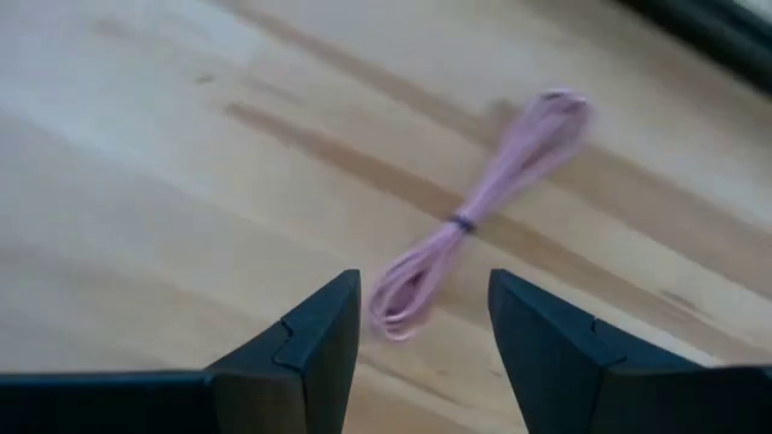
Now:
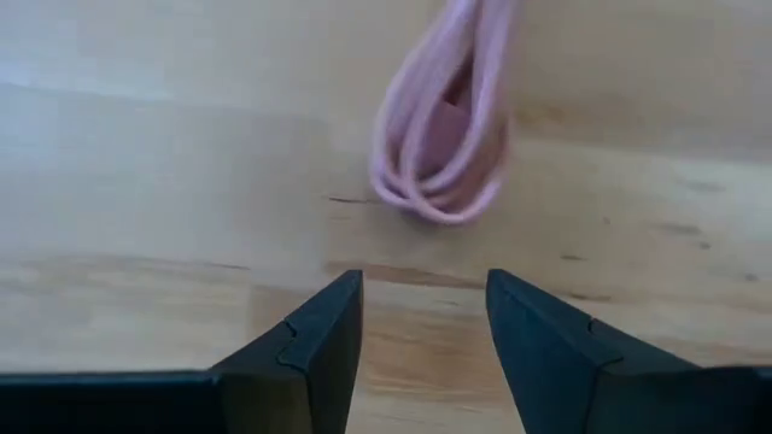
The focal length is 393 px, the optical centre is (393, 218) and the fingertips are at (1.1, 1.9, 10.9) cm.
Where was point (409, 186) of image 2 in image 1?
[381, 315]
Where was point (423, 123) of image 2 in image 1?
[397, 290]
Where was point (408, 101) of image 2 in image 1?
[391, 278]
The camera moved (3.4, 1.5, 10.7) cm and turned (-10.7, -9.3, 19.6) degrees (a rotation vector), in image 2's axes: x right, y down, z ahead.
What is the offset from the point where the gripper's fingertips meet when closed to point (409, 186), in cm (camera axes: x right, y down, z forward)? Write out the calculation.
In image 1: (381, 315)
Lens distortion: small
Corrected for the turn = (381, 315) rotated by (10.7, 9.3, -19.6) degrees = (464, 229)
Parallax in x = 464 - 409 = 55 px
Pixels from centre = 464 - 393 = 71 px
Depth = (focal length * move right - pixels from centre * move ahead) / parallax = (393 * 3.4 - 71 * 10.7) / 55 = (1336.2 - 759.7) / 55 = 576.5 / 55 = 10.5 cm
Right of the camera = (x - centre x) * depth / focal length = (409 - 393) * 10.5 / 393 = 0.4 cm
Down from the camera = (y - centre y) * depth / focal length = (186 - 218) * 10.5 / 393 = -0.9 cm
Offset = (right, down, depth) - fingertips = (0.4, -0.9, 10.5) - (1.1, 1.9, 10.9) = (-0.7, -2.8, -0.4) cm
Between the fingers? no
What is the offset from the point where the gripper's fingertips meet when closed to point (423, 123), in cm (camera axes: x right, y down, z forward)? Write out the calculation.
In image 1: (397, 290)
Lens distortion: small
Corrected for the turn = (397, 290) rotated by (10.7, 9.3, -19.6) degrees = (472, 201)
Parallax in y = 201 - 123 = 78 px
Pixels from centre = 201 - 218 = -17 px
Depth = (focal length * move down - pixels from centre * move ahead) / parallax = (393 * 1.5 - (-17) * 10.7) / 78 = (589.5 - (-181.9)) / 78 = 771.4 / 78 = 9.9 cm
Right of the camera = (x - centre x) * depth / focal length = (423 - 393) * 9.9 / 393 = 0.8 cm
Down from the camera = (y - centre y) * depth / focal length = (123 - 218) * 9.9 / 393 = -2.4 cm
Offset = (right, down, depth) - fingertips = (0.8, -2.4, 9.9) - (1.1, 1.9, 10.9) = (-0.3, -4.3, -1.0) cm
Between the fingers? no
